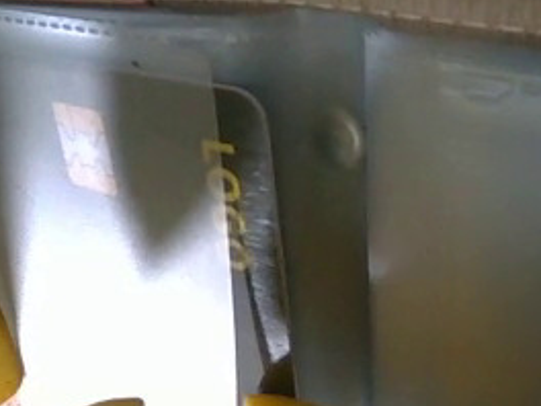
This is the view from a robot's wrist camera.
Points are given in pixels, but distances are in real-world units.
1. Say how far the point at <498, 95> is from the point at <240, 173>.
Approximately 32 mm.
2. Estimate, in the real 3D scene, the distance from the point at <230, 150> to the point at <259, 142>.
4 mm or so.
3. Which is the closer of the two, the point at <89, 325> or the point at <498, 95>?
The point at <498, 95> is closer.
